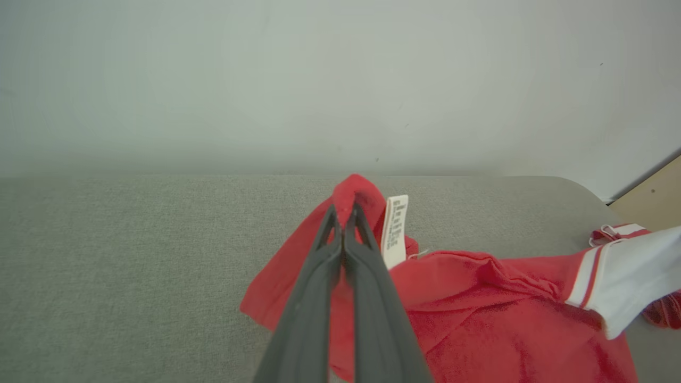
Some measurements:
For the log: distance between the spot at (429, 98) and the spot at (181, 343) in millimeters? Leave out the unit. 434
How long would a straight line from the spot at (88, 297) to the spot at (305, 190) be in millimeters? Leave out the unit. 203
Give me the range from the camera to the spot at (88, 297). Give it in millimeters. Leave out the unit. 174
Distance from camera to the spot at (305, 190): does it exceed 410 mm? Reply YES or NO. NO
Length of the straight line joining the spot at (206, 147) and the spot at (505, 205) in millimeters? Leave out the unit. 450
